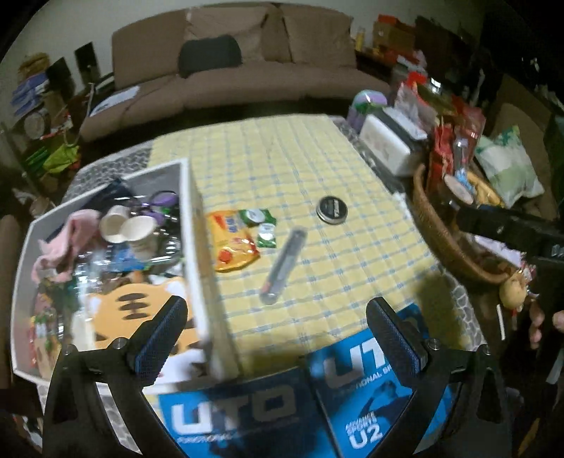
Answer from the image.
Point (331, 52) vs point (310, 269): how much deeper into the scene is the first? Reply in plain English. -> It's 78 centimetres farther away.
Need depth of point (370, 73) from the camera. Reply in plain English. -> Close to 115 centimetres.
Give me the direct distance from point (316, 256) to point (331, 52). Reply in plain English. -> It's about 156 centimetres.
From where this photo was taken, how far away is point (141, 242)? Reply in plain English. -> I'd estimate 23 centimetres.
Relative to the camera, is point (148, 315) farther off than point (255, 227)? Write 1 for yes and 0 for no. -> 0
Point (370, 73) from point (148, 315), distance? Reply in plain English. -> About 177 centimetres, straight-line.
